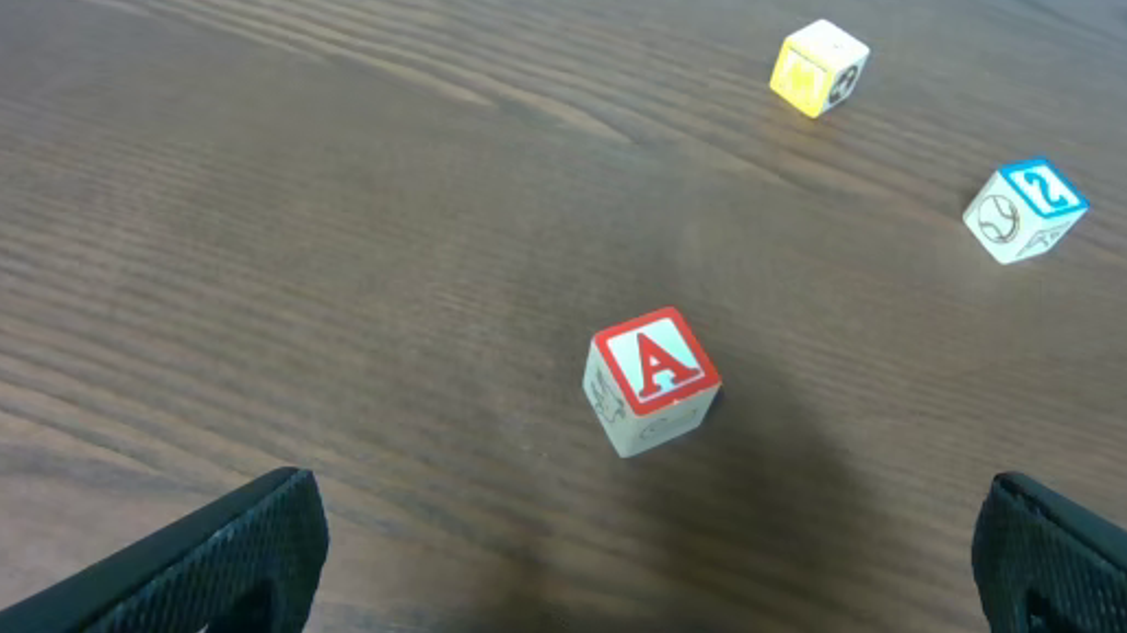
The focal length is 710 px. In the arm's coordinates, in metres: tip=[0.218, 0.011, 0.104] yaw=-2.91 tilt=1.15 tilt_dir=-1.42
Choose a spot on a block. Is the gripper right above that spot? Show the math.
Block: pixel (651, 384)
Going straight down, the gripper lands: below the image
Error right in the image ≈ 0.018 m
Error up in the image ≈ 0.068 m
Image right, in the arm's axes = (cos(yaw), sin(yaw)) = (cos(-2.91), sin(-2.91)) = (-0.973, -0.230)
Image up, in the arm's axes = (-sin(yaw), cos(yaw)) = (0.230, -0.973)
Move = error right * image right + error up * image up = 0.018 * (-0.973, -0.230) + 0.068 * (0.230, -0.973) = (-0.002, -0.070) m
New position = tip + move = (0.218, 0.011) + (-0.002, -0.070) = (0.216, -0.059) m
Distance to move = sqrt((-0.002)^2 + (-0.070)^2) = 0.070 m
Lined up (within 0.02 m)? 0.070 >= 0.02, so no
